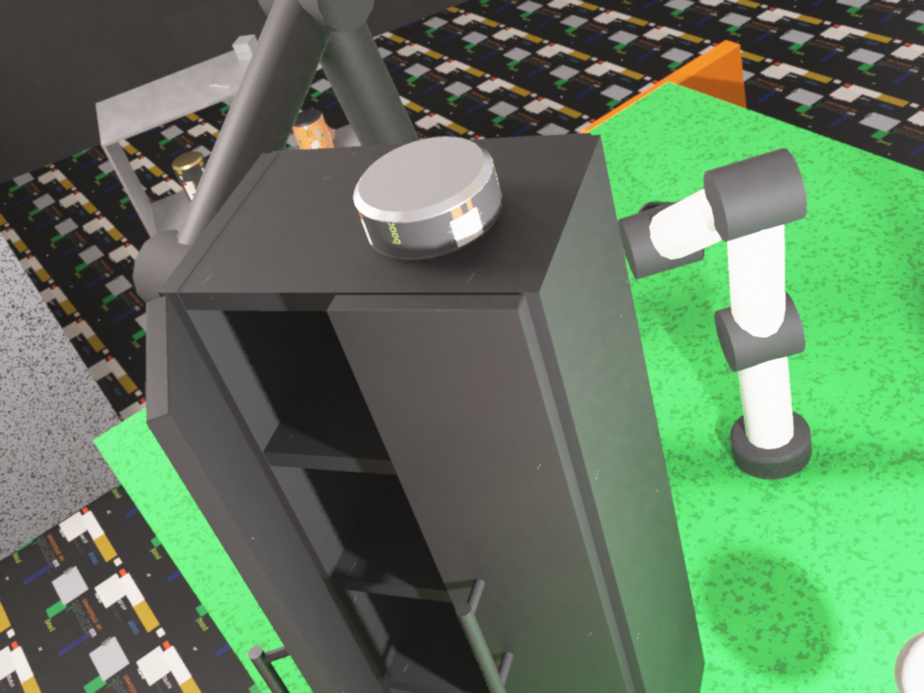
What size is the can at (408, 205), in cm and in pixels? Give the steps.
Actual size ≈ 8.2 cm
Opposite edges: (361, 221), (496, 176)
Size in the image = √((496 - 361)² + (221 - 176)²) = 142 px
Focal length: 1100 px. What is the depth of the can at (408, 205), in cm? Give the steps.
Distance = focal length · actual size / size in the image = 1100 · 8.2 / 142 = 63.5 cm
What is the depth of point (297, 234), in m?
0.698
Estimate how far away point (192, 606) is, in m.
2.371
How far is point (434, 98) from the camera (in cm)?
384.9
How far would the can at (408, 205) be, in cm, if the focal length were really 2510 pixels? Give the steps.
Distance = focal length · actual size / size in the image = 2510 · 8.2 / 142 = 144.9 cm
